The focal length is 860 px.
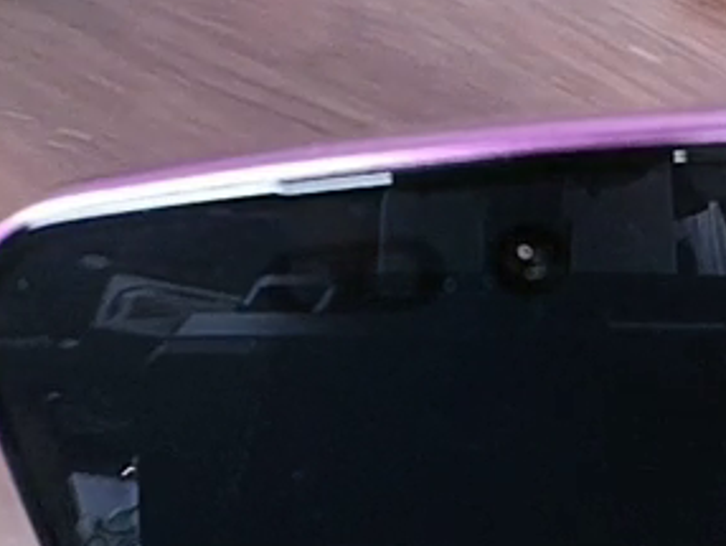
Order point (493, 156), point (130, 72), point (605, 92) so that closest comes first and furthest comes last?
point (493, 156)
point (605, 92)
point (130, 72)

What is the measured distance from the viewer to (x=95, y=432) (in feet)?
0.22

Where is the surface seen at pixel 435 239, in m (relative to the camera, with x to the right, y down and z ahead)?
(0.005, -0.002, 0.058)

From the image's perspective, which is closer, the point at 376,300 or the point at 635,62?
the point at 376,300

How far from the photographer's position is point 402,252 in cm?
5.9

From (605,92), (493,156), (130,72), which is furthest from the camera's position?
(130,72)

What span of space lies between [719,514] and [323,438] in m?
0.03

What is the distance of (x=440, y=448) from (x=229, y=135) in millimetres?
216

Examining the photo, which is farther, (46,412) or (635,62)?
(635,62)

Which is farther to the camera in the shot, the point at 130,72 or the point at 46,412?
the point at 130,72

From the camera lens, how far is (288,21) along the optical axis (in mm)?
282

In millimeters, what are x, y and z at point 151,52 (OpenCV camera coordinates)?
(-75, -77, 289)

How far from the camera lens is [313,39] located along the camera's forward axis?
27.6 centimetres

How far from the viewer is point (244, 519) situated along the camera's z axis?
6.6cm

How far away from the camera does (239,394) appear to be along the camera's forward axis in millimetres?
63

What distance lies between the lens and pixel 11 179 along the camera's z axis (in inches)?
10.92

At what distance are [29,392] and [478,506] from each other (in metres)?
0.04

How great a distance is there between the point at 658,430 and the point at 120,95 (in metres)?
0.26

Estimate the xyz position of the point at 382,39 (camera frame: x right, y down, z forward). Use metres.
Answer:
(0.005, -0.075, 0.271)

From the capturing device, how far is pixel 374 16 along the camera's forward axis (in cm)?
27.6

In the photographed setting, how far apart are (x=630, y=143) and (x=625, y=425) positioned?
0.067 feet

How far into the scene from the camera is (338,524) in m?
0.07
